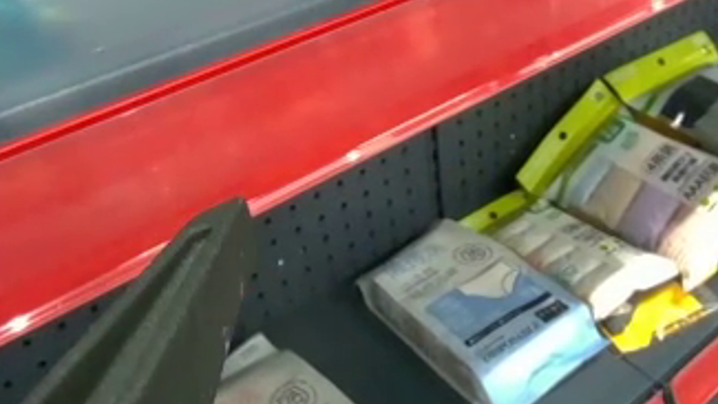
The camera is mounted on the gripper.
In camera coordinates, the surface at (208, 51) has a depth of 0.20 meters.
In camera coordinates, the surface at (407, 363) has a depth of 0.65 meters.
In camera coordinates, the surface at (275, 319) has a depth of 0.71 meters.
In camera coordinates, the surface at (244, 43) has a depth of 0.21 meters.
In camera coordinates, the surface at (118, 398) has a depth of 0.09 meters.
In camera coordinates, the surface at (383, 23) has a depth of 0.22 meters.
